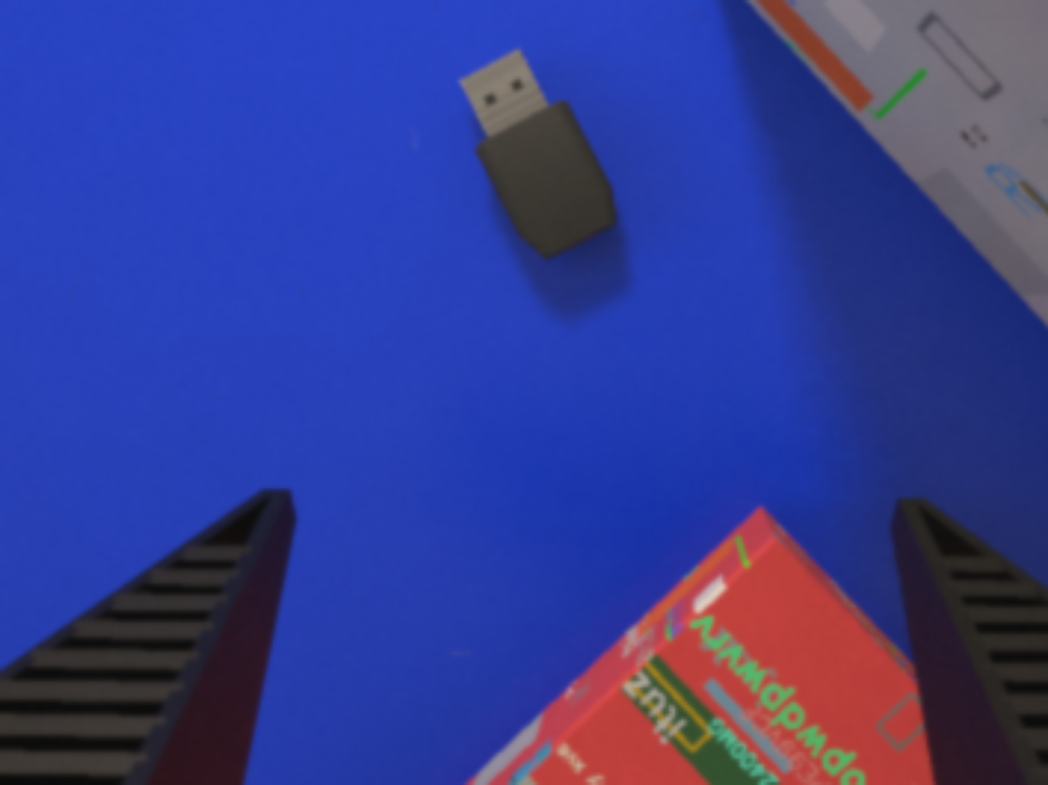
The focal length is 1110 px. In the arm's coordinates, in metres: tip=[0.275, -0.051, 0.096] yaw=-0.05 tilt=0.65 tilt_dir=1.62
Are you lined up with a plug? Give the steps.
Plug: pixel (537, 158)
Spot straight below the gripper: (628, 424)
Error right in the image ~ -0.016 m
Error up in the image ~ 0.046 m
Image right, in the arm's axes = (cos(yaw), sin(yaw)) = (cos(-0.05), sin(-0.05)) = (0.999, -0.050)
Image up, in the arm's axes = (-sin(yaw), cos(yaw)) = (0.050, 0.999)
Move = error right * image right + error up * image up = -0.016 * (0.999, -0.050) + 0.046 * (0.050, 0.999) = (-0.014, 0.047) m
Target = tip + move = (0.275, -0.051) + (-0.014, 0.047) = (0.261, -0.004) m
Distance to move = sqrt((-0.014)**2 + 0.047**2) = 0.049 m
Lined up (within 0.02 m)? 0.049 >= 0.02, so no
